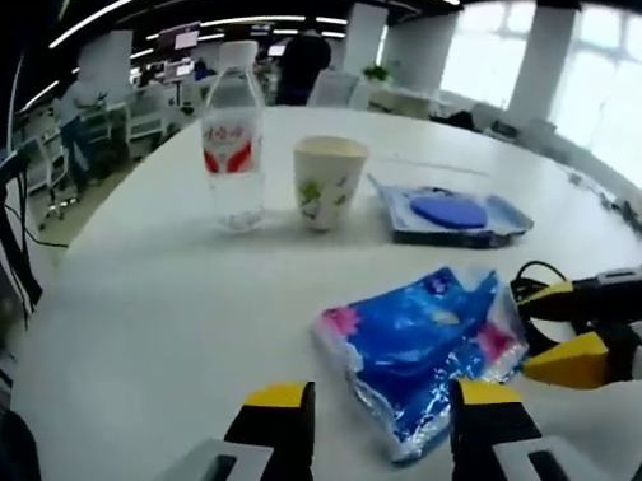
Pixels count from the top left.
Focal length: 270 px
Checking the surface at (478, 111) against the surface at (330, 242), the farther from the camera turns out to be the surface at (478, 111).
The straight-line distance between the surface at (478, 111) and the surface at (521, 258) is 3.057m.
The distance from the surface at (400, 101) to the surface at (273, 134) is 3.343m.
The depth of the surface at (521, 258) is 0.260m.
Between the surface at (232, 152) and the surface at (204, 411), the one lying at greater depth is the surface at (232, 152).
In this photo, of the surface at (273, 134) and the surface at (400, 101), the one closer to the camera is the surface at (273, 134).
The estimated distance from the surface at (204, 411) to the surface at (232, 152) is 0.189m.
